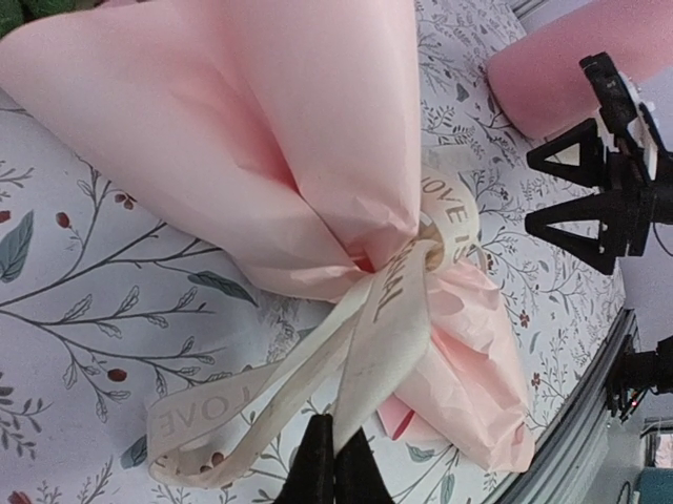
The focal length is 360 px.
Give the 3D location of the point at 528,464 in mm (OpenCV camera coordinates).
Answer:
(152, 170, 216)

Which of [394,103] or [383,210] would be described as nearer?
[394,103]

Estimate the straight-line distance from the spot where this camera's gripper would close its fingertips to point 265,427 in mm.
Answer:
54

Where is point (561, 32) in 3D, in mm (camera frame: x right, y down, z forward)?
(245, -232, 283)

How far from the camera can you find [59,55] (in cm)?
9.1

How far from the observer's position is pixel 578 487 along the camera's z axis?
0.309m

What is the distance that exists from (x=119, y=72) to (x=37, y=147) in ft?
0.223

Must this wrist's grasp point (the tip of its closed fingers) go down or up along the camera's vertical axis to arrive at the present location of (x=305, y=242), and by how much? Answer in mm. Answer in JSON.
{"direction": "up", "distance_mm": 54}

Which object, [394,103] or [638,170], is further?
[638,170]

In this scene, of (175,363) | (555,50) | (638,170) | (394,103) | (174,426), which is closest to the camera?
(394,103)

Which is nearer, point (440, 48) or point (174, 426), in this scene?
point (174, 426)

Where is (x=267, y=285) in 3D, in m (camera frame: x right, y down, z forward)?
(-0.028, 0.016, 0.153)

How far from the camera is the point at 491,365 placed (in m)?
0.150

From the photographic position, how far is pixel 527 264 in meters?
0.319

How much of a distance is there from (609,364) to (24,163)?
0.687m

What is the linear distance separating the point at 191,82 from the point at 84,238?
0.272 feet

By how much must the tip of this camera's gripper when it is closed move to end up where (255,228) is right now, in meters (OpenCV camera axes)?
(-0.028, -0.059, 0.033)

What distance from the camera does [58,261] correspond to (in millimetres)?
122

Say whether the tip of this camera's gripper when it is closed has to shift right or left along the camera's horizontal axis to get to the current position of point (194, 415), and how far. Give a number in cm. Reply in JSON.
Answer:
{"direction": "left", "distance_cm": 5.6}

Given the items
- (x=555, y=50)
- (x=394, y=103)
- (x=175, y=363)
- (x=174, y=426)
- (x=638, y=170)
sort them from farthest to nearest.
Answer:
(x=555, y=50), (x=638, y=170), (x=175, y=363), (x=174, y=426), (x=394, y=103)

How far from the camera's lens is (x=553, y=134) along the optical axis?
434 mm

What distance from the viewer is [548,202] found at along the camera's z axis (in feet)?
1.277

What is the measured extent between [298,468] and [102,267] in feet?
0.396

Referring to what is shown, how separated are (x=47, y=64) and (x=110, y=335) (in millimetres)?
112

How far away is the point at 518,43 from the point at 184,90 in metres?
0.397

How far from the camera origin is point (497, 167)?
33.3 cm

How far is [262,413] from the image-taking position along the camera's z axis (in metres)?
0.145
